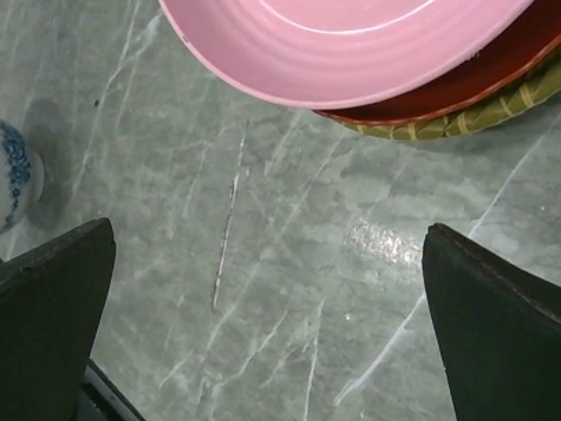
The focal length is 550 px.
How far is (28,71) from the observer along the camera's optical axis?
0.519 m

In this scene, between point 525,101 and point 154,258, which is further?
point 154,258

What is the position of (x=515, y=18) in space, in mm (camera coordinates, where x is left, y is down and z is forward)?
(-68, -55, 151)

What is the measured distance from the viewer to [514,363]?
0.297 feet

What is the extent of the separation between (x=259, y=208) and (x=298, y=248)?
3.4cm

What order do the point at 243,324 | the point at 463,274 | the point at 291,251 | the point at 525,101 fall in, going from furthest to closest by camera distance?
the point at 243,324
the point at 291,251
the point at 525,101
the point at 463,274

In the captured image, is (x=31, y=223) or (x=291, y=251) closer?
(x=291, y=251)

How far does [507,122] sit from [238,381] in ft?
0.669

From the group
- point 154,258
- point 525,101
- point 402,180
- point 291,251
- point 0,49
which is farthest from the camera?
point 0,49

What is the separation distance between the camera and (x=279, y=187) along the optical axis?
0.284 m

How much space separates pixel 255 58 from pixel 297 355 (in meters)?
0.149

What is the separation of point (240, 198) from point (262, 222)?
22 millimetres

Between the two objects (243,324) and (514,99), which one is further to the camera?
(243,324)

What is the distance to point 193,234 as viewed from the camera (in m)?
0.340

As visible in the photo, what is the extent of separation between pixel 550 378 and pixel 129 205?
1.143 feet

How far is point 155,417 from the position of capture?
37.8 cm

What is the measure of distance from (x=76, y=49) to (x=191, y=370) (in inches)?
10.94

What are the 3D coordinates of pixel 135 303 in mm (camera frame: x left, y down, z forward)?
(103, 66, 391)

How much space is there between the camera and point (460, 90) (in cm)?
17.5

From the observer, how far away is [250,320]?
0.305 meters

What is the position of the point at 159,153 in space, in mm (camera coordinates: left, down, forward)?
(80, -39, 362)

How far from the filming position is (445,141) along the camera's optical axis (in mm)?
217

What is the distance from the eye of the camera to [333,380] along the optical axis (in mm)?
265
